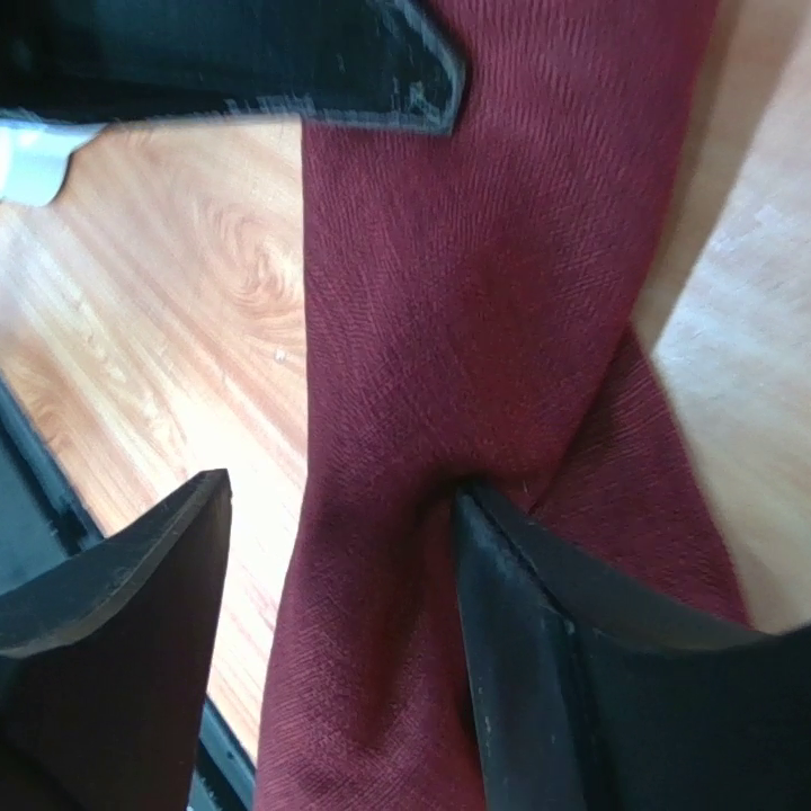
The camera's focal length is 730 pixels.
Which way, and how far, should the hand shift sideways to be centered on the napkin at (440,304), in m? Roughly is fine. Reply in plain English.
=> The horizontal offset in the image from the tool tip to the napkin at (440,304) is 0.02 metres right.
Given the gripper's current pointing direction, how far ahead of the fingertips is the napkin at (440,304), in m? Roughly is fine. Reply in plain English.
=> In the pointing direction, the distance still to close between the jaws and the napkin at (440,304) is 0.02 metres.
